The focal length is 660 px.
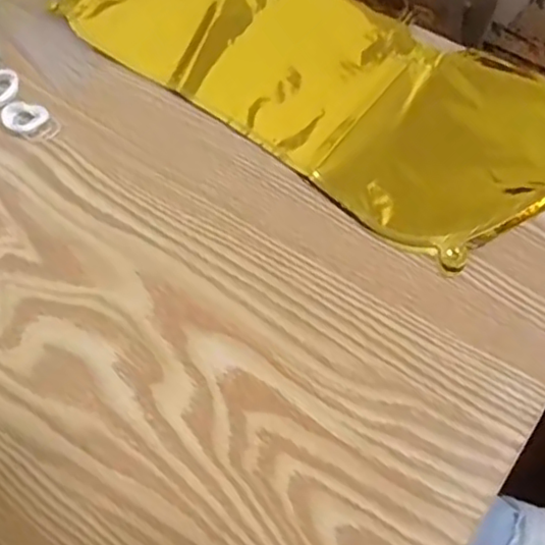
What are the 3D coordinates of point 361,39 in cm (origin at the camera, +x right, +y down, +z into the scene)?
(6.4, -16.9, 47.0)

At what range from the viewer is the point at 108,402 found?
348mm

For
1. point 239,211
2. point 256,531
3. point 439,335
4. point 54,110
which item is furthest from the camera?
point 54,110

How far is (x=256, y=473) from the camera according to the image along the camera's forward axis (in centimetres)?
32.6

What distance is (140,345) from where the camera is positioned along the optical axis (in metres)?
0.362

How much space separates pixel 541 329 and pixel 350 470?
130 millimetres

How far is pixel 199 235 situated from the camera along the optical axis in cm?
39.5

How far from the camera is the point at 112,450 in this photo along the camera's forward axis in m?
0.336

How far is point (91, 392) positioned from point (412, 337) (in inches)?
6.87

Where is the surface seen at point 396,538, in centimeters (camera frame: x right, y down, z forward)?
(5.8, 12.4, 30.8)

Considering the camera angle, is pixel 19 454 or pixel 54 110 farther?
pixel 54 110

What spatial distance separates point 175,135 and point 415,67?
0.563 feet

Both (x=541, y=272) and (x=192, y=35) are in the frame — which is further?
(x=192, y=35)

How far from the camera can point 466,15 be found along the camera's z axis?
0.670 meters

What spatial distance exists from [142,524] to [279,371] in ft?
0.329

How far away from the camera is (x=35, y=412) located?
347mm

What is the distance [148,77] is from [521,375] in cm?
31.1

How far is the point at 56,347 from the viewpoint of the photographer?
1.193 ft

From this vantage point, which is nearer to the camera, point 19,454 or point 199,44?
point 19,454

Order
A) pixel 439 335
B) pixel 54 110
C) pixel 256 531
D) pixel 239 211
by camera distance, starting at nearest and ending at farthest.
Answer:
pixel 256 531 → pixel 439 335 → pixel 239 211 → pixel 54 110

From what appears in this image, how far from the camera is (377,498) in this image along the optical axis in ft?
1.040

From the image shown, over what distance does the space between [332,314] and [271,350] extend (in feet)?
0.132

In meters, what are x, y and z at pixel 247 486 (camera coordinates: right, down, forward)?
(-0.012, 0.104, 0.323)
